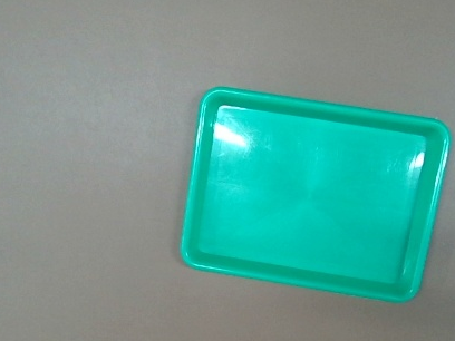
Looking at the picture, what's the actual width of the green tray, in cm? Roughly is fine.
The real-world width of the green tray is close to 34 centimeters.
What is the depth value of the green tray, in cm? Roughly is fine.
The distance between the lens and the green tray is 61 centimeters.
